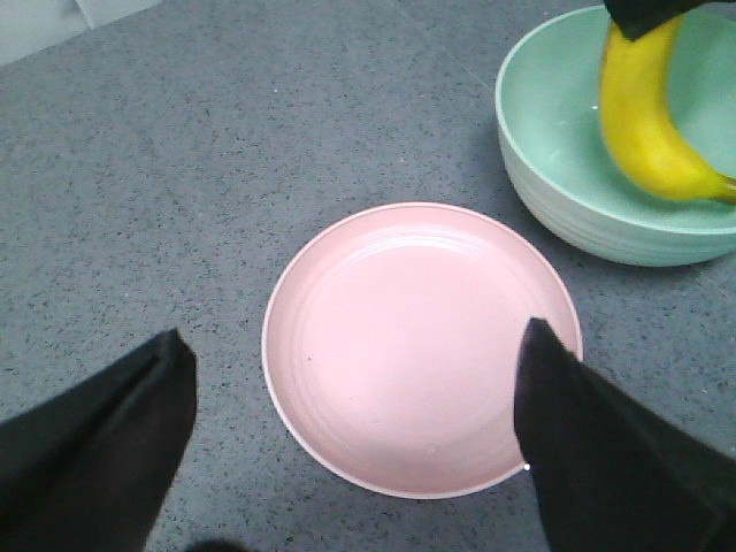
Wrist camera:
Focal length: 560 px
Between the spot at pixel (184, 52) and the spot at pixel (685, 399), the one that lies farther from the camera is the spot at pixel (184, 52).
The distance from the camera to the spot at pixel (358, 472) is 31.6 cm.
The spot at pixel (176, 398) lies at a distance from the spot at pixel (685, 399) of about 33.8 cm.
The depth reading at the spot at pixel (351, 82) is 52.4 cm.
